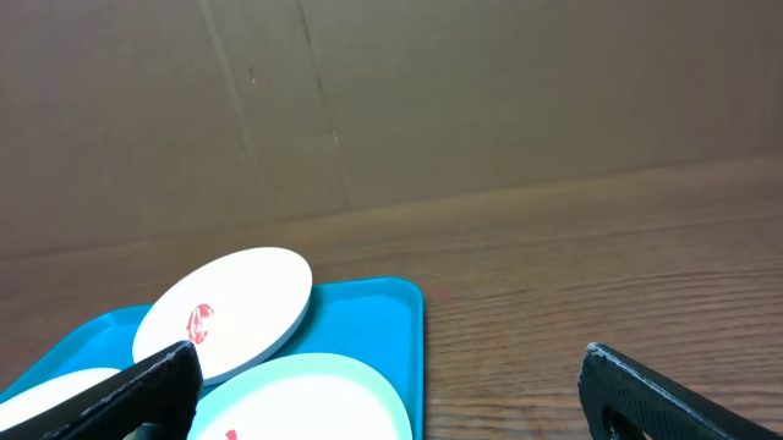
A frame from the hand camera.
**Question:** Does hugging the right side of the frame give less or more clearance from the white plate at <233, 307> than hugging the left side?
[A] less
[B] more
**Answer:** B

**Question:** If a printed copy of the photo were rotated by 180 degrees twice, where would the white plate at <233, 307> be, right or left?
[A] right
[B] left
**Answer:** B

